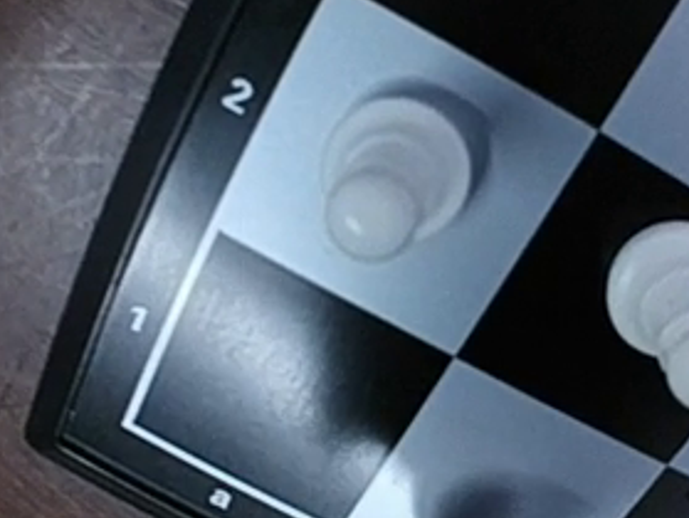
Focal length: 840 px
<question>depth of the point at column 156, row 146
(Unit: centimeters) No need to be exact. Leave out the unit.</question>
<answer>10</answer>
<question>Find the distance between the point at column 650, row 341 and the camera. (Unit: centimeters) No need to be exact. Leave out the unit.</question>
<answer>9</answer>
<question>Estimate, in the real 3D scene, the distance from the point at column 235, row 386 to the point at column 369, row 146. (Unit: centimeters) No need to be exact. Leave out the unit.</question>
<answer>4</answer>
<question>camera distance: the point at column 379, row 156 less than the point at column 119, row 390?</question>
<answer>yes</answer>
